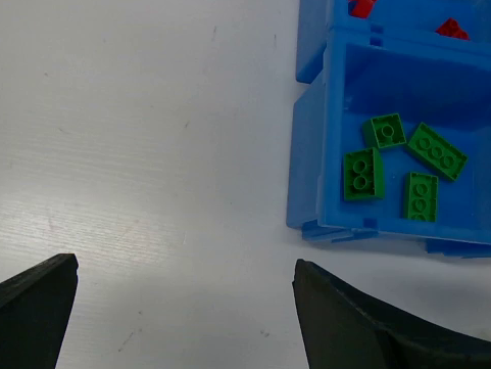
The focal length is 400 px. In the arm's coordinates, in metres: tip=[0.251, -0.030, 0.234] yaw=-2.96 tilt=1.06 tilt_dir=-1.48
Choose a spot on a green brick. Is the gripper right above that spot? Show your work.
Green brick: pixel (427, 145)
Where the gripper would land: (153, 279)
Offset right in the picture: about 0.277 m
Offset up in the picture: about 0.138 m
Picture right, in the arm's axes = (cos(yaw), sin(yaw)) = (cos(-2.96), sin(-2.96)) = (-0.984, -0.181)
Picture up, in the arm's axes = (-sin(yaw), cos(yaw)) = (0.181, -0.984)
Move = offset right * picture right + offset up * picture up = 0.277 * (-0.984, -0.181) + 0.138 * (0.181, -0.984) = (-0.248, -0.186) m
New position = tip + move = (0.251, -0.030) + (-0.248, -0.186) = (0.003, -0.216) m
Distance to move = sqrt((-0.248)^2 + (-0.186)^2) = 0.310 m
Lined up (within 0.02 m)? 0.310 >= 0.02, so no
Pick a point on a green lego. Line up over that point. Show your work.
Green lego: pixel (420, 197)
Where the gripper would land: (153, 279)
Offset right in the picture: about 0.264 m
Offset up in the picture: about 0.083 m
Picture right, in the arm's axes = (cos(yaw), sin(yaw)) = (cos(-2.96), sin(-2.96)) = (-0.984, -0.181)
Picture up, in the arm's axes = (-sin(yaw), cos(yaw)) = (0.181, -0.984)
Move = offset right * picture right + offset up * picture up = 0.264 * (-0.984, -0.181) + 0.083 * (0.181, -0.984) = (-0.245, -0.129) m
New position = tip + move = (0.251, -0.030) + (-0.245, -0.129) = (0.006, -0.159) m
Distance to move = sqrt((-0.245)^2 + (-0.129)^2) = 0.277 m
Lined up before the move (within 0.02 m)? 0.277 >= 0.02, so no
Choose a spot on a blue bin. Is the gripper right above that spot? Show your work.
Blue bin: pixel (468, 94)
Where the gripper would land: (153, 279)
Offset right in the picture: about 0.273 m
Offset up in the picture: about 0.165 m
Picture right, in the arm's axes = (cos(yaw), sin(yaw)) = (cos(-2.96), sin(-2.96)) = (-0.984, -0.181)
Picture up, in the arm's axes = (-sin(yaw), cos(yaw)) = (0.181, -0.984)
Move = offset right * picture right + offset up * picture up = 0.273 * (-0.984, -0.181) + 0.165 * (0.181, -0.984) = (-0.239, -0.212) m
New position = tip + move = (0.251, -0.030) + (-0.239, -0.212) = (0.012, -0.242) m
Distance to move = sqrt((-0.239)^2 + (-0.212)^2) = 0.319 m
Lined up (within 0.02 m)? 0.319 >= 0.02, so no
